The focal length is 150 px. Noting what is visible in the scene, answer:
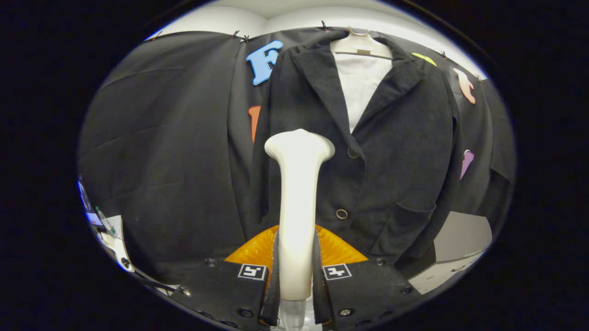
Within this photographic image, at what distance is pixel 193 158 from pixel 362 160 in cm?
81.7

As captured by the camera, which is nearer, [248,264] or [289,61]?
[248,264]

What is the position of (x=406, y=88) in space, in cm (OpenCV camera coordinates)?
(17.6, -14.8, 15.6)

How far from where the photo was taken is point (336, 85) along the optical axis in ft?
0.702

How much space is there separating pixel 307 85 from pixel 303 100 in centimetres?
3.6

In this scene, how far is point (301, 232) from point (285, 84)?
0.294 m

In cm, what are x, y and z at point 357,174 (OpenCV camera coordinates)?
(9.7, 1.3, 23.2)

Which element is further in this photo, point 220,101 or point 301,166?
point 220,101

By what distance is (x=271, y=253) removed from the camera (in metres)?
0.089

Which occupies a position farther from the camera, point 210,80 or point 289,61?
point 210,80

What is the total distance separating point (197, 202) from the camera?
0.740m

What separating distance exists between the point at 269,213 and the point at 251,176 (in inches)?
4.48

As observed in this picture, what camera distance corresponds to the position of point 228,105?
754mm

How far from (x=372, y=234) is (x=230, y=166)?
3.037 ft

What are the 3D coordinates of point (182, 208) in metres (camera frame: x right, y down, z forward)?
(-0.707, 0.292, 0.658)

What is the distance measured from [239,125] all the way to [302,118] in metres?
0.670

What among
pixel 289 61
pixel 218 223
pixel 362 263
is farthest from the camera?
pixel 218 223

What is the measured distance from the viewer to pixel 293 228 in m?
0.113

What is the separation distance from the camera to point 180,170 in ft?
2.011

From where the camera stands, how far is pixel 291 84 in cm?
24.9

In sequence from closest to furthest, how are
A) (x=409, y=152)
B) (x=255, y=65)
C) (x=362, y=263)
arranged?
1. (x=362, y=263)
2. (x=409, y=152)
3. (x=255, y=65)

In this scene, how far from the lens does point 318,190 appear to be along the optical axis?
0.268 metres

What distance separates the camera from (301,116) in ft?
0.845
